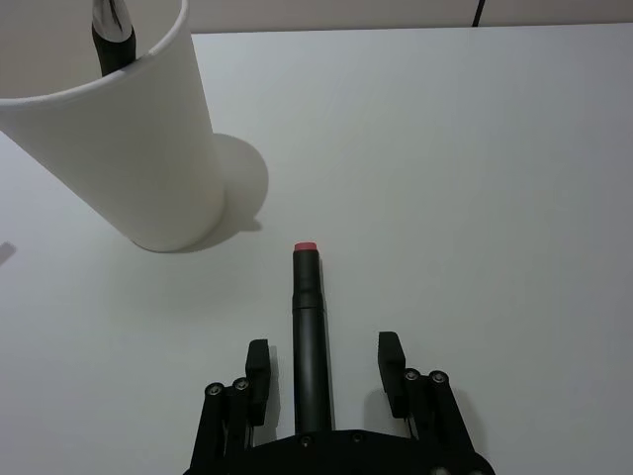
the red-tipped pen located at 308,327 camera depth	18.4 cm
the point at 269,161 z distance from camera	25.2 cm
the point at 445,363 z-depth	19.1 cm
distance from camera to the point at 101,320	20.9 cm
the point at 564,379 depth estimate	18.5 cm
